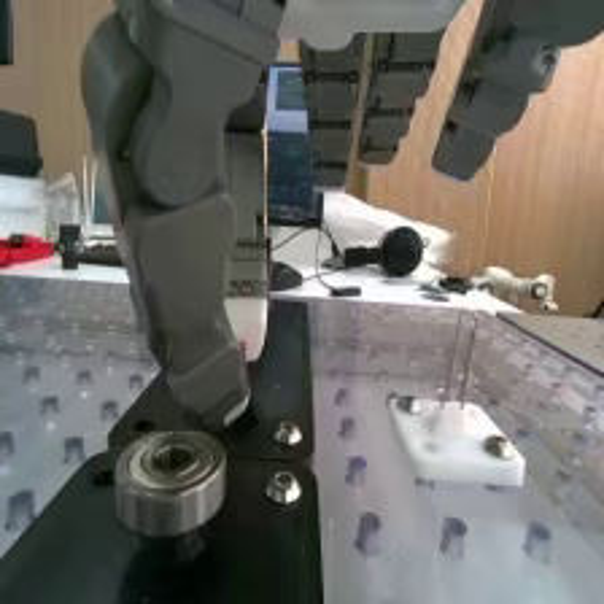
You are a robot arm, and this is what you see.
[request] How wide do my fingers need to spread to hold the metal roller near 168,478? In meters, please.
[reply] 0.02 m
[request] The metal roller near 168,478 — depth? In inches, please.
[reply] That's 3 in.
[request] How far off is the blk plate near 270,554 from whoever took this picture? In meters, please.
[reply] That's 0.08 m.
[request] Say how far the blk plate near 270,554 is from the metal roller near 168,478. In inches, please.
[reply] About 1 in apart.
